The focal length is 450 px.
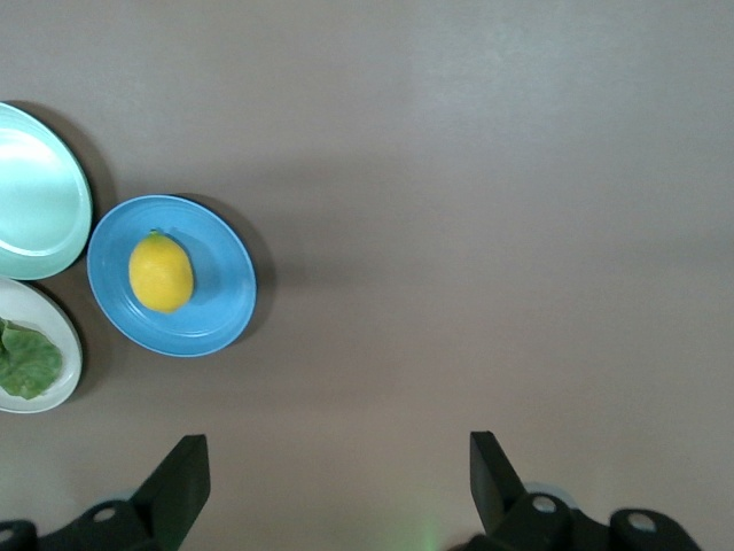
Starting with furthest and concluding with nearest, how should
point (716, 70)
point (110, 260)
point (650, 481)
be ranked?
point (650, 481) → point (110, 260) → point (716, 70)

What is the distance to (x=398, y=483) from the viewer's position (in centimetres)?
61.8

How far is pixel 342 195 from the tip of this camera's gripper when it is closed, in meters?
0.36

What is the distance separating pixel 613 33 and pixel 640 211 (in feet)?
0.59

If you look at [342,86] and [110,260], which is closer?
[342,86]

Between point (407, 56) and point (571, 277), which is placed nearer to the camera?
point (407, 56)

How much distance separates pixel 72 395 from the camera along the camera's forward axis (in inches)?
23.90

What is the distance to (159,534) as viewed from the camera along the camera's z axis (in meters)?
0.11

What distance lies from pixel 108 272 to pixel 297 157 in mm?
264

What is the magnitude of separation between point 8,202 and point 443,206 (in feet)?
1.63

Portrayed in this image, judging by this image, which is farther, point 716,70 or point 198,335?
point 198,335

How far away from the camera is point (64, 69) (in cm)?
46.5

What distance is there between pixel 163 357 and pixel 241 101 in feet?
1.11

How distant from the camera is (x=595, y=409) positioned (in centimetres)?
55.6

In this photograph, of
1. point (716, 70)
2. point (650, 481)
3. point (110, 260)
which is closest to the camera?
point (716, 70)

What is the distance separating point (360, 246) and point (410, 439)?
0.893 feet

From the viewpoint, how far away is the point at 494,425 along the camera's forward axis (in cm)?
57.4

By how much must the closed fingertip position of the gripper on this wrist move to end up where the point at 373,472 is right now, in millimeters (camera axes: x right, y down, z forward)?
(16, 211, 450)

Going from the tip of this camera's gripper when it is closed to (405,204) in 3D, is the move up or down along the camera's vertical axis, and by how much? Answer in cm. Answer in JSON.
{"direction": "up", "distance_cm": 13.9}

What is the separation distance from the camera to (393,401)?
0.57m

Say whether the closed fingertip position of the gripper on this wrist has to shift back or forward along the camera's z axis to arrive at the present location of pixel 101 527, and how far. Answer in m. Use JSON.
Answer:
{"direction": "back", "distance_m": 0.066}

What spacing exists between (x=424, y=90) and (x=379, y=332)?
277 mm

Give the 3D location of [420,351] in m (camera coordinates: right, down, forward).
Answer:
(0.062, 0.092, 0.547)

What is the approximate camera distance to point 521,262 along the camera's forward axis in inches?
19.69

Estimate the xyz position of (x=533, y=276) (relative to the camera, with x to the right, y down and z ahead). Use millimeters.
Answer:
(187, -1, 505)

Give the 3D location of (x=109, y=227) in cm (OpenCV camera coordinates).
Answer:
(-29.4, -5.6, 49.8)

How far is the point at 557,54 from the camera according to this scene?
1.407 ft
